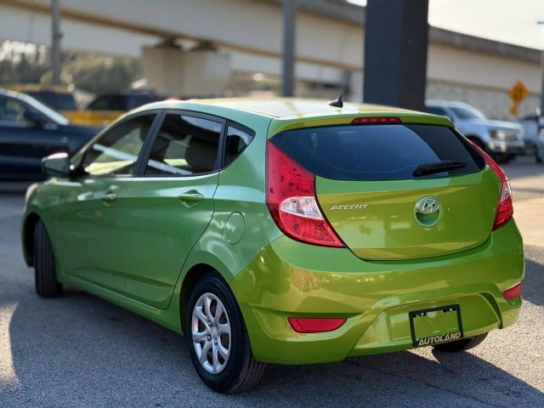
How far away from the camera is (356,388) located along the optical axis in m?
4.66

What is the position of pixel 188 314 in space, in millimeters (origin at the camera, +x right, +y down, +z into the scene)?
(-470, 622, 4793)

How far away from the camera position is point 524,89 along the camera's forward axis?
3388cm

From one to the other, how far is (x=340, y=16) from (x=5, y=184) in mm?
27213

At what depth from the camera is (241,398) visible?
451 cm

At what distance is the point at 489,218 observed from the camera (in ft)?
14.9

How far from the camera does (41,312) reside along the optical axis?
21.3ft

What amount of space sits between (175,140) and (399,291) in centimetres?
188

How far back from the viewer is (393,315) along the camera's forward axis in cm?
418

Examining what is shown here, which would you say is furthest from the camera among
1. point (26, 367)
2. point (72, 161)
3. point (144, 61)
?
point (144, 61)

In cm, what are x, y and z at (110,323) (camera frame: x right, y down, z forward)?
(-117, 86, 618)

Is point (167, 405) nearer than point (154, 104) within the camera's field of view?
Yes

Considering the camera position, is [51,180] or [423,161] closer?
[423,161]

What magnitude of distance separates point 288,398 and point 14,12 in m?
38.9

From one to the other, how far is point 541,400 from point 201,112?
2.50 meters

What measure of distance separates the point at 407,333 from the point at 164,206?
1.66 metres

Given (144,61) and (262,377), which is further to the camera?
(144,61)

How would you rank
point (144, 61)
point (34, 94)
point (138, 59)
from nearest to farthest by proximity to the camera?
point (34, 94) < point (144, 61) < point (138, 59)

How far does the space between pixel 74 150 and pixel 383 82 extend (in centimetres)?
609

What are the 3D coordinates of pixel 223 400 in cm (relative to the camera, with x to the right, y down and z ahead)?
(-26, 103, 448)

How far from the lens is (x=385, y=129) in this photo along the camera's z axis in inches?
183

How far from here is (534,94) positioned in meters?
70.7

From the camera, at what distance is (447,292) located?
4262 mm
